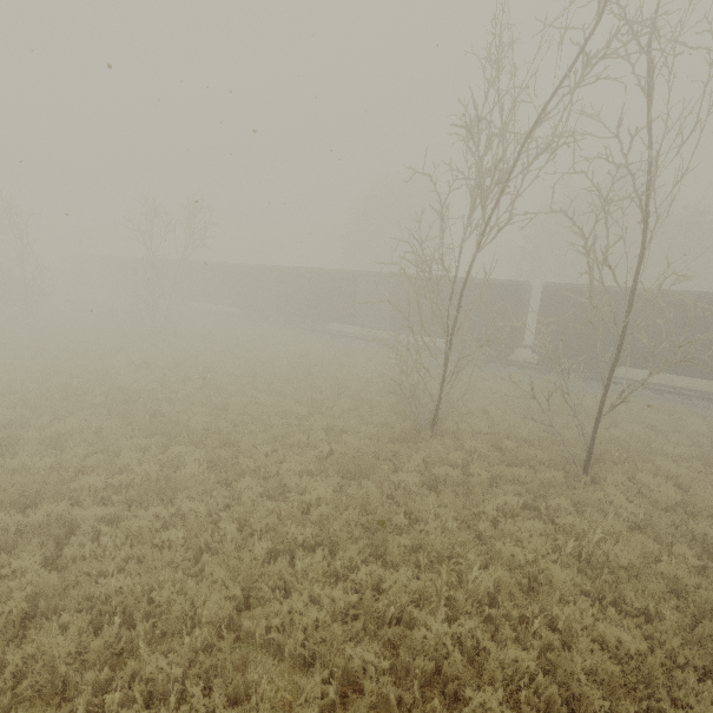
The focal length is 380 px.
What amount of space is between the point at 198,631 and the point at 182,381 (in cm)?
1163

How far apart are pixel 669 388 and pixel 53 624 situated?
82.6ft

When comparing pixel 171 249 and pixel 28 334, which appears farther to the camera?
pixel 171 249

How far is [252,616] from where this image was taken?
5.42 meters

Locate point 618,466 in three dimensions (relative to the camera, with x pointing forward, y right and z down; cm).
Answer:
(1106, 755, 315)

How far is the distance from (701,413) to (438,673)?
1841cm

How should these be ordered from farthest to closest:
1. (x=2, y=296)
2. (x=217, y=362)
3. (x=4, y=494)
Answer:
1. (x=2, y=296)
2. (x=217, y=362)
3. (x=4, y=494)

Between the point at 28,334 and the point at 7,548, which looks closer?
the point at 7,548

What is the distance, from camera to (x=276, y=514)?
293 inches

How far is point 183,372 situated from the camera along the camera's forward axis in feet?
53.0

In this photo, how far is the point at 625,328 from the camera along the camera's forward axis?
30.4ft

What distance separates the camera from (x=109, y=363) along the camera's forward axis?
16428 millimetres

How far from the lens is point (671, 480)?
423 inches

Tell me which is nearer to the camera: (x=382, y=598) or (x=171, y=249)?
(x=382, y=598)

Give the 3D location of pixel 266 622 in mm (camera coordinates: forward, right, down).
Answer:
(5335, -1259, 3727)

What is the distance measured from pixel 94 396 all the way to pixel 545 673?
1397cm

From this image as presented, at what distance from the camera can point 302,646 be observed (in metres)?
5.24

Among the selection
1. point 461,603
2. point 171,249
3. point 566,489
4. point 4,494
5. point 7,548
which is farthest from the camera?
point 171,249

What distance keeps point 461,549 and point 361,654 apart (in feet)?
10.3

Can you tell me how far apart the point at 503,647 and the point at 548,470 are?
5.60 m

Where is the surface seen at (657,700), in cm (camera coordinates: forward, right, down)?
(488, 377, 432)

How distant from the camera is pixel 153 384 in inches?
574

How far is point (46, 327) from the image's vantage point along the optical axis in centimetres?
2387
